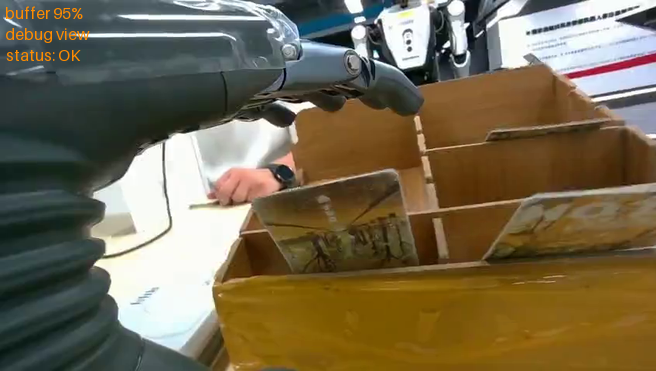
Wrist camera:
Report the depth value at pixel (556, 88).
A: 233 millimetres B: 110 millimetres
A

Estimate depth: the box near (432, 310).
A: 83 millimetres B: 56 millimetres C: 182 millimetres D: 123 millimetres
D

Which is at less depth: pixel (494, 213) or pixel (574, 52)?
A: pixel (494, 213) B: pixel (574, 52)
A

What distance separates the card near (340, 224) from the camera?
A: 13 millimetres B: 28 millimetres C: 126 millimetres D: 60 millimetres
C

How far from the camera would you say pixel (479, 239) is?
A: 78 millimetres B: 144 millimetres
B

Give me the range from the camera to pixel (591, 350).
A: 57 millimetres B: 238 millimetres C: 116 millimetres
C

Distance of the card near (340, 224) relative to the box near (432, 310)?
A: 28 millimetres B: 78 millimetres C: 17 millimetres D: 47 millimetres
D

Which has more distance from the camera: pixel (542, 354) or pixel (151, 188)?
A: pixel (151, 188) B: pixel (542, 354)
A

